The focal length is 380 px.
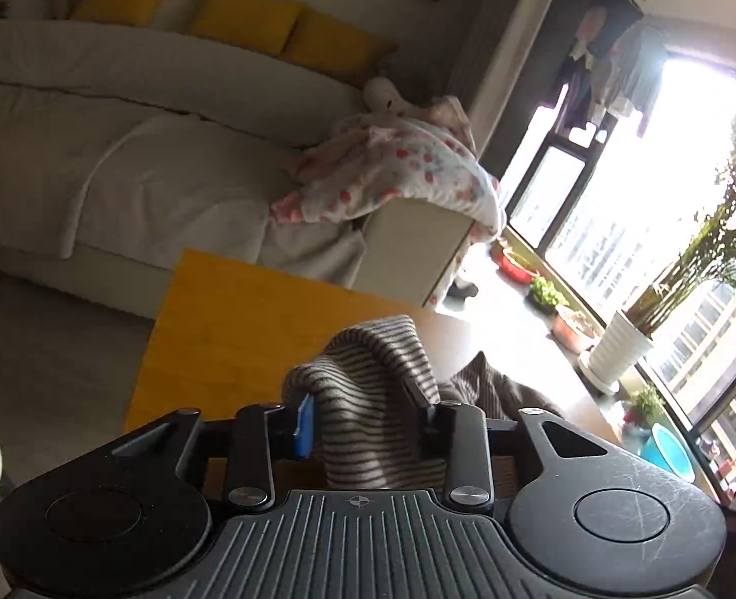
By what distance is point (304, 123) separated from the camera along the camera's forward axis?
4.007 ft

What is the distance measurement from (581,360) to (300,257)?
1.842 meters

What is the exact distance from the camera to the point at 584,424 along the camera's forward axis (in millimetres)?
437

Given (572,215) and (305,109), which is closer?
(305,109)

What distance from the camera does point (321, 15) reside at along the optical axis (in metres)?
1.122

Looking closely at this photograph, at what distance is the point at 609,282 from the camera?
234.2 cm

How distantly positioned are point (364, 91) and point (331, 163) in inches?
21.40

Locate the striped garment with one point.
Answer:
(376, 391)

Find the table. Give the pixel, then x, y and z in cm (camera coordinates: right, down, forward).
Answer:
(236,326), at (-11.7, 2.4, 32.0)

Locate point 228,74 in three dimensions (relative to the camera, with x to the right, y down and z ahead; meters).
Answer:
(-0.487, -0.795, 1.091)

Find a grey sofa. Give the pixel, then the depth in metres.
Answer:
(120, 175), 0.631 metres

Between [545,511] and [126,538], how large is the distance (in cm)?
7.1

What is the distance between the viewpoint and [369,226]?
0.798 m

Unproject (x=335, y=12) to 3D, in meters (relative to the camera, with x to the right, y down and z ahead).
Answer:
(-0.119, -1.114, 1.151)

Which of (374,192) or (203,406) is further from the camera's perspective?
(374,192)

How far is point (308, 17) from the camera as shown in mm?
1116

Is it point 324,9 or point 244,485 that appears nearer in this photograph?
point 244,485

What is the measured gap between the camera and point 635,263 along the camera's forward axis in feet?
6.984

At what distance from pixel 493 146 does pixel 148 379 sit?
4.313 ft

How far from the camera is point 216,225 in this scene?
71.1cm
